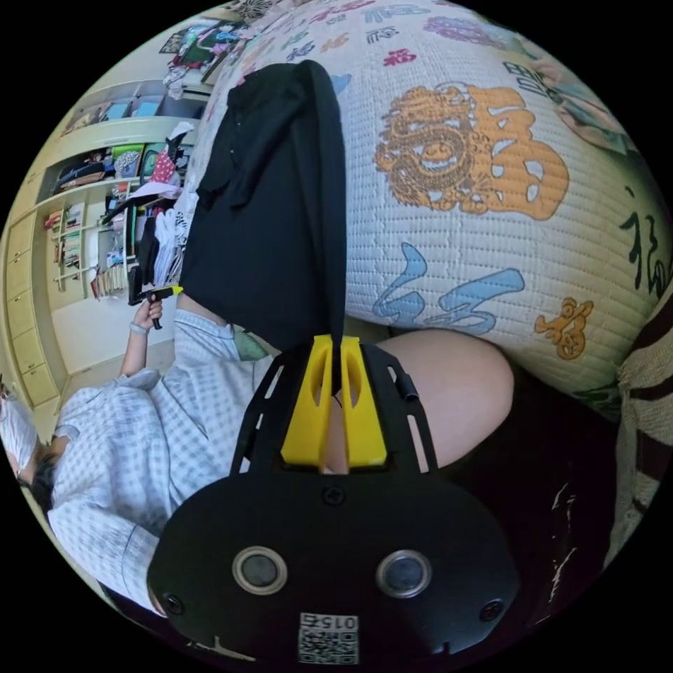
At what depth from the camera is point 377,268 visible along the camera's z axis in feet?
0.66

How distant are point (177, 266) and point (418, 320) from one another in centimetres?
92.6

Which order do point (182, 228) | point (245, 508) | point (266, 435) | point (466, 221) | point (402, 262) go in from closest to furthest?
point (245, 508)
point (266, 435)
point (466, 221)
point (402, 262)
point (182, 228)

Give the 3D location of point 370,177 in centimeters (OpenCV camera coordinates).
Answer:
(3.5, -17.1, 17.3)

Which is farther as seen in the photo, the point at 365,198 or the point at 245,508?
the point at 365,198

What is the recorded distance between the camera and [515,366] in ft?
0.49

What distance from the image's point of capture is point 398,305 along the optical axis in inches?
7.98

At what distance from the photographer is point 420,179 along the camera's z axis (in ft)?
0.47

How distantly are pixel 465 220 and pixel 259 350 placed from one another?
0.43 metres

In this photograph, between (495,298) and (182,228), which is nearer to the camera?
(495,298)

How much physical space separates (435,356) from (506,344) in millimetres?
75

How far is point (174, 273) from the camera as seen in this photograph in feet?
2.25

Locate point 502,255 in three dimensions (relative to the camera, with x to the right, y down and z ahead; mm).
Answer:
(135, -67, 121)

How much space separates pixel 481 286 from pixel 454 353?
0.203 feet

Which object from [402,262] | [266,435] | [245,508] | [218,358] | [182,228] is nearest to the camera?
[245,508]

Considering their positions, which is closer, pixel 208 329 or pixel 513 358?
pixel 513 358

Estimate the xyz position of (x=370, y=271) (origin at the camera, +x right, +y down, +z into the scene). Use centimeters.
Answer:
(3.6, -7.0, 20.8)

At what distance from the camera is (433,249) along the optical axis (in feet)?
0.52

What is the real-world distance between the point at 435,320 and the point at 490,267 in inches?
2.88

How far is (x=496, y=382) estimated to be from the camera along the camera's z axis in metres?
0.13

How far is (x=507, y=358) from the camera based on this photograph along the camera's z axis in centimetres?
14.9

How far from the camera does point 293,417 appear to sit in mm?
71

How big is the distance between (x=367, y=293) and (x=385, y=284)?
2.6 centimetres
